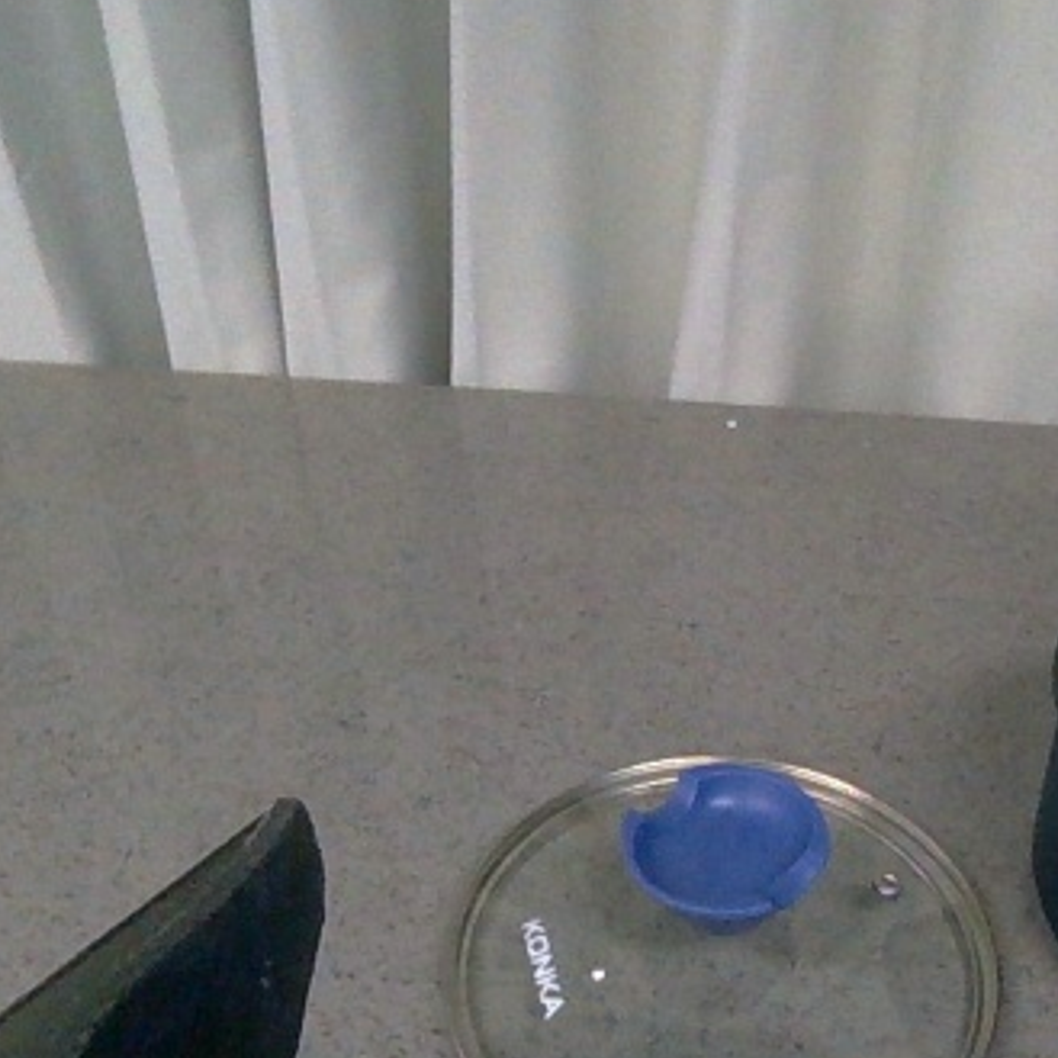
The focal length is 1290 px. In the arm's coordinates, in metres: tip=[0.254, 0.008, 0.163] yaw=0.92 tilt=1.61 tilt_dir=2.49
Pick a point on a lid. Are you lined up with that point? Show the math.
Lid: at (683, 1056)
Going straight down, the gripper lands: below the image
Error right in the image ≈ -0.008 m
Error up in the image ≈ 0.184 m
Image right, in the arm's axes = (cos(yaw), sin(yaw)) = (cos(0.92), sin(0.92)) = (0.606, 0.796)
Image up, in the arm's axes = (-sin(yaw), cos(yaw)) = (-0.796, 0.606)
Move = error right * image right + error up * image up = -0.008 * (0.606, 0.796) + 0.184 * (-0.796, 0.606) = (-0.151, 0.105) m
New position = tip + move = (0.254, 0.008) + (-0.151, 0.105) = (0.103, 0.113) m
Distance to move = sqrt((-0.151)^2 + 0.105^2) = 0.184 m
Lined up (within 0.02 m)? 0.184 >= 0.02, so no
